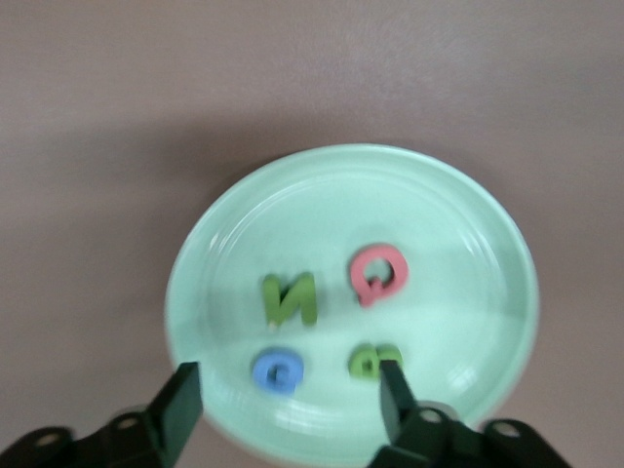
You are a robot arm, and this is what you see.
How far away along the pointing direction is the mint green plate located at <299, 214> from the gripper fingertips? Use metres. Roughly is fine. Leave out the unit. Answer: 0.05
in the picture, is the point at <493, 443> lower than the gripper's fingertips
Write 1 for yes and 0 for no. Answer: 1
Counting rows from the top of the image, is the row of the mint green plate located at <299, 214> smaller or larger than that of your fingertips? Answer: smaller
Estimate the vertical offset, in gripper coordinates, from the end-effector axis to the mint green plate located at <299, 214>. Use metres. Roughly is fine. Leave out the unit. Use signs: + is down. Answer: -0.07
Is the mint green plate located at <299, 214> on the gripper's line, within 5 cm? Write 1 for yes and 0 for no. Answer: 0
